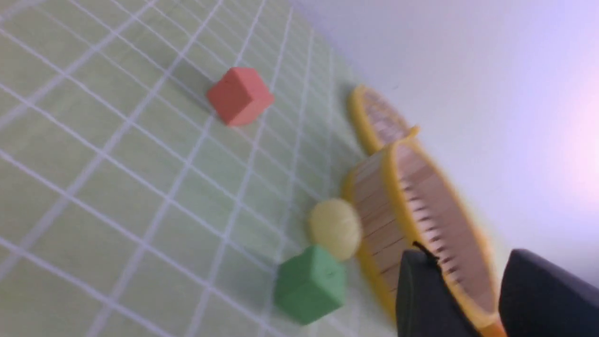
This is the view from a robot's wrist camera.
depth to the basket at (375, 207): 0.413m
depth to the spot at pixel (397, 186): 0.407m
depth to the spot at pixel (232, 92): 0.351m
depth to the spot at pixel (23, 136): 0.219m
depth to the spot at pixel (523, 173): 0.882m
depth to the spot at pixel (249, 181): 0.344m
